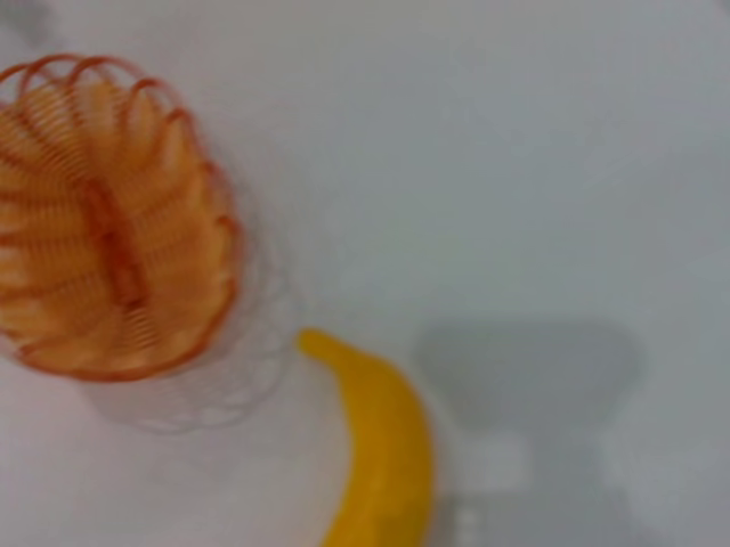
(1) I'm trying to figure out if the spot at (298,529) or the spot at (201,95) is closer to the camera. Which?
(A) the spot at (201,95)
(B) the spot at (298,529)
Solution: B
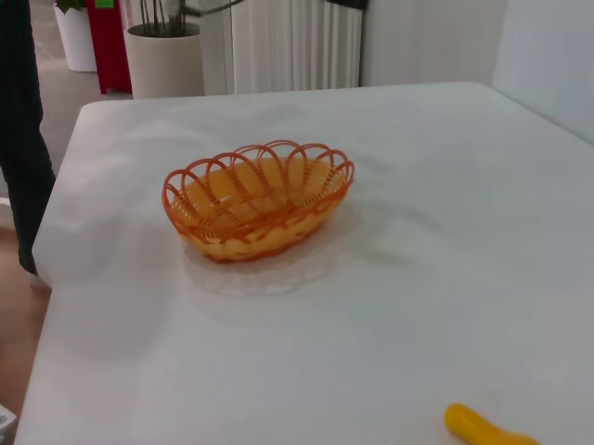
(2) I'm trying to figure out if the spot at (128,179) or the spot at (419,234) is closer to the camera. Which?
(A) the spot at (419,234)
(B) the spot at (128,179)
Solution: A
